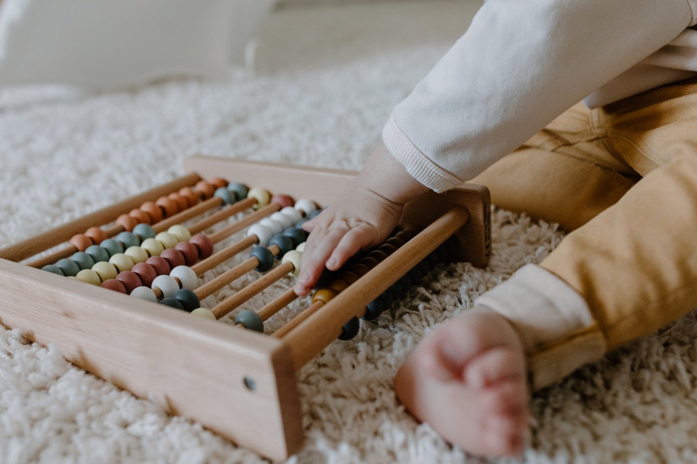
Q1. How far is the abacus wooden rod seen at (x=369, y=288) located from the surface at (x=588, y=157)? (Unit: inches) Return JSON.
A1. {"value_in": 11.6}

Q2. If I'm looking through this camera, how far away is the abacus wooden rod seen at (x=369, y=288)? (Unit: inches) Return JSON.
A2. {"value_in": 25.1}

Q3. Which is closest to the camera between the surface at (x=133, y=317) and the ribbed cuff seen at (x=417, y=160)? Return JSON.
A3. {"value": "surface at (x=133, y=317)"}

Q4. Which one is deeper in the image, the surface at (x=588, y=157) or the surface at (x=473, y=64)? Return JSON.
A4. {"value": "surface at (x=588, y=157)"}

Q5. What depth would a depth sensor at the camera report for the surface at (x=405, y=170)? (Unit: inches) Return JSON.
A5. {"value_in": 28.1}

